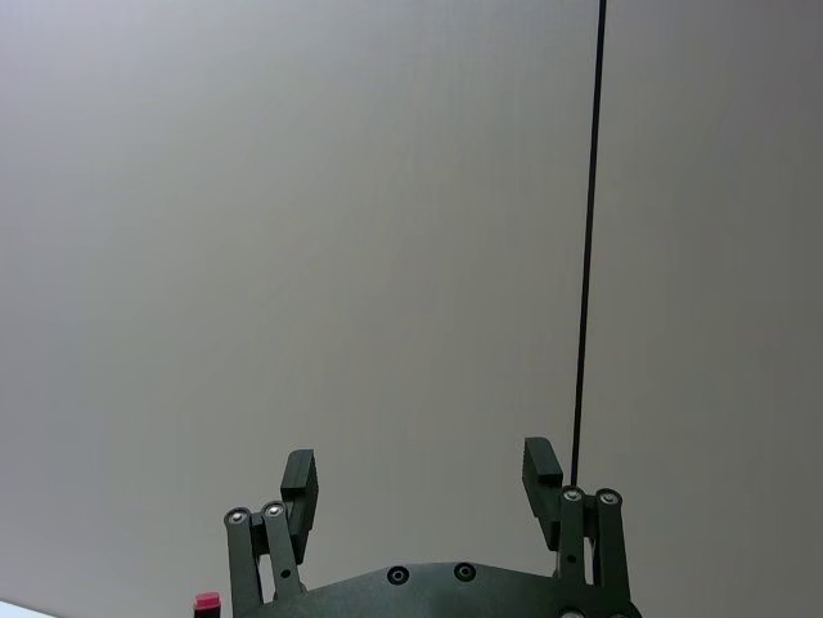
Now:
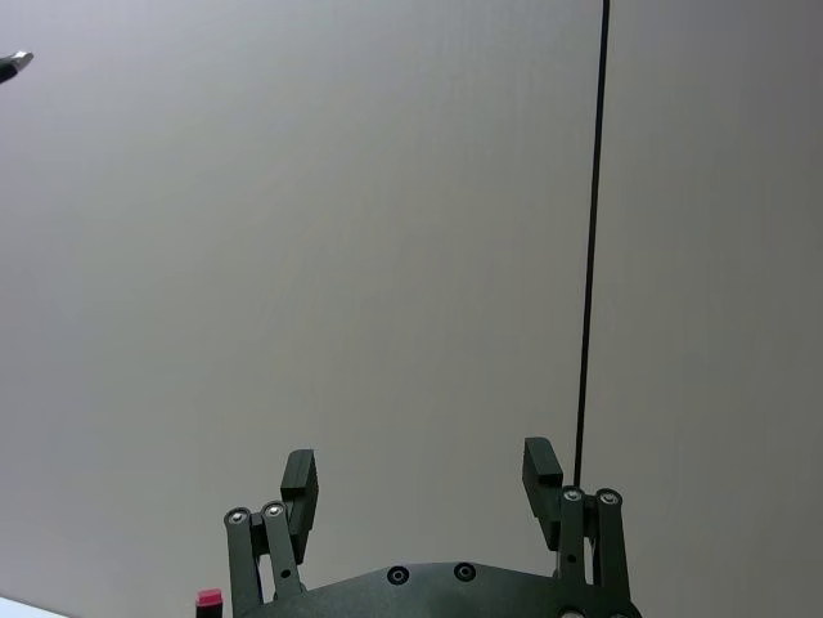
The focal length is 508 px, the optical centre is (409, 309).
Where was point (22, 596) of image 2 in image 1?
[20, 600]
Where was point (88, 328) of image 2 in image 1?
[84, 331]
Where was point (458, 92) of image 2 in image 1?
[454, 91]
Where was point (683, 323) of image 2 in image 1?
[680, 322]
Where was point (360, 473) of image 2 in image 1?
[359, 473]
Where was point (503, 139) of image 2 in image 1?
[500, 139]
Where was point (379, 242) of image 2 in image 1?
[377, 243]
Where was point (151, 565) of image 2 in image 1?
[149, 568]
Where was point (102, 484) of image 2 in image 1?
[100, 487]
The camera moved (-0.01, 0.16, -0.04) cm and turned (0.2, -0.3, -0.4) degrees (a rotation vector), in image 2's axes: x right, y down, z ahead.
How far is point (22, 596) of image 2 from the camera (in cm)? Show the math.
In image 1: (20, 600)
Lens distortion: small
Corrected for the turn = (20, 600) rotated by (-0.2, 0.3, 0.4) degrees = (21, 598)
Shift in y = 598 − 596 = 2 px, too small to triangulate
Depth ≈ 50.1 cm
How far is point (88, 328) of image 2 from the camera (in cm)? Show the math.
In image 1: (84, 331)
Lens distortion: small
Corrected for the turn = (84, 331) rotated by (-0.2, 0.3, 0.4) degrees = (88, 330)
Shift in y = 330 − 328 = 2 px, too small to triangulate
Depth ≈ 47.5 cm
